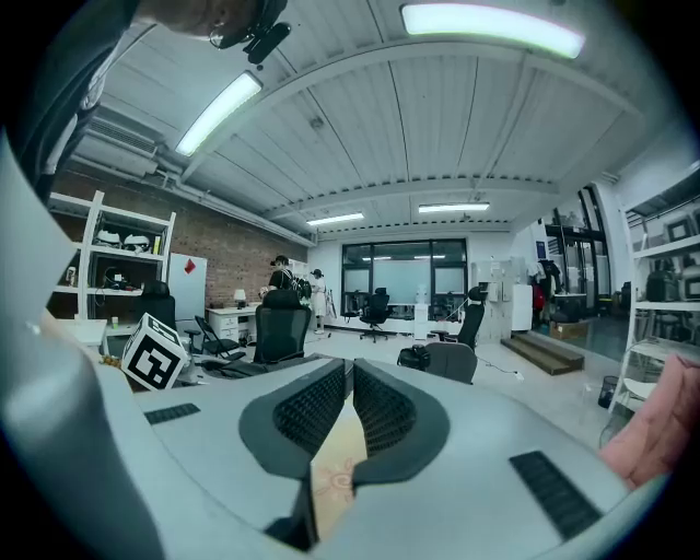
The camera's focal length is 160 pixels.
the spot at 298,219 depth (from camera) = 3.95 metres.
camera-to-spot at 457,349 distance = 0.95 metres.
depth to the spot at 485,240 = 3.60 metres.
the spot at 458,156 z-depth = 1.70 metres.
